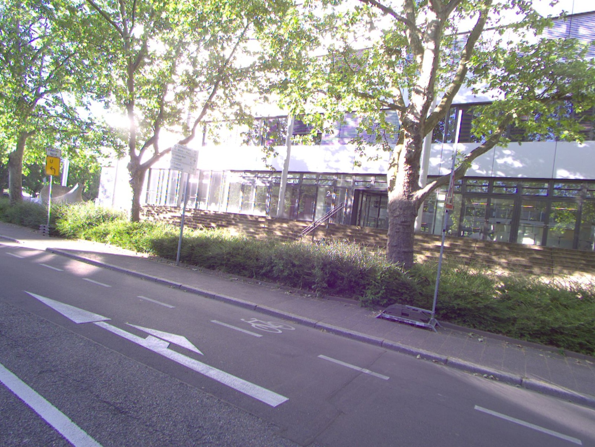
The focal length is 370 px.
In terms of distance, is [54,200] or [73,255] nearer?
[73,255]

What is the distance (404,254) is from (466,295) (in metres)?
1.59

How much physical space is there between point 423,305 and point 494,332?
1362 millimetres

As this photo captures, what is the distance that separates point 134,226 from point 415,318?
10.6 meters

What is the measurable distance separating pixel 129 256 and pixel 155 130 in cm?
609

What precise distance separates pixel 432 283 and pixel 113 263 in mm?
8650

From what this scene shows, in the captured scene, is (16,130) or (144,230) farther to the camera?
(16,130)

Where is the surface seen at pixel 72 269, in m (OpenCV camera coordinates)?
(-5.63, 1.10, 8.98)

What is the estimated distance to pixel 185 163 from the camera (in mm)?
11061

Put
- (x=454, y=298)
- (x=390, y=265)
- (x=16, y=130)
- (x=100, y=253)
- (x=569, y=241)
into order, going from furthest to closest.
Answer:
(x=569, y=241)
(x=16, y=130)
(x=100, y=253)
(x=390, y=265)
(x=454, y=298)

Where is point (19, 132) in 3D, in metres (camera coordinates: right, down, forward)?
(-13.96, -4.41, 18.19)

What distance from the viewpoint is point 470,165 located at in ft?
29.0

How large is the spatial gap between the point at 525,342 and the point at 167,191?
2950 cm

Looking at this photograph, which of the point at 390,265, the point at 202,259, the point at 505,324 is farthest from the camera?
the point at 202,259

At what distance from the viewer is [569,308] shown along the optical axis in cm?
776

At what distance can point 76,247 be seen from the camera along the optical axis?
40.9 ft

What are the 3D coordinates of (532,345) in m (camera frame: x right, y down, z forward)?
(4.23, 2.12, 6.68)

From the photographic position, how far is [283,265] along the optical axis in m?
9.33

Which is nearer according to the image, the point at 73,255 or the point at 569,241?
the point at 73,255

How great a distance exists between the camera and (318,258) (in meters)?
9.02

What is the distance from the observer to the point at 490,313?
23.8ft

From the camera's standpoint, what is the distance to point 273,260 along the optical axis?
9.73 meters

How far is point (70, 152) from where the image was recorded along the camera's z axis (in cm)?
2066
